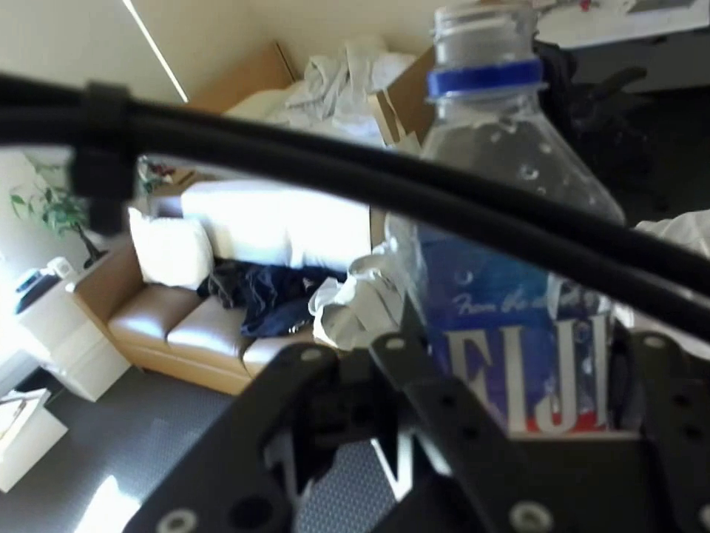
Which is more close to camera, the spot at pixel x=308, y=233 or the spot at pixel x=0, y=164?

spot at pixel x=308, y=233

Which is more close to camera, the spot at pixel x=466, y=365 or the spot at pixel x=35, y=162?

spot at pixel x=466, y=365

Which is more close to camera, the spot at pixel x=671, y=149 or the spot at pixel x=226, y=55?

spot at pixel x=671, y=149

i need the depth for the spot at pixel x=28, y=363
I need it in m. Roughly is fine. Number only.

3.4

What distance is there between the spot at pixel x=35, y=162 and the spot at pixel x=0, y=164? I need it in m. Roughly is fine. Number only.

0.3

